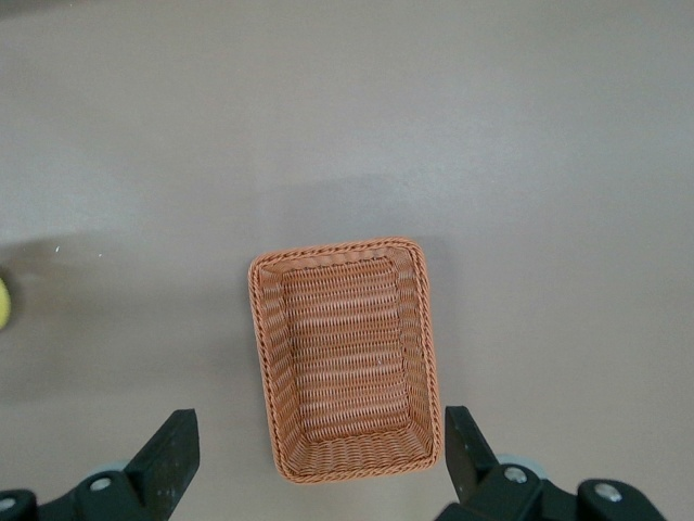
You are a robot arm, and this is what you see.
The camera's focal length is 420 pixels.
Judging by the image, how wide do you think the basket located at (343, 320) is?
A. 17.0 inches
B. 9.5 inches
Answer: B
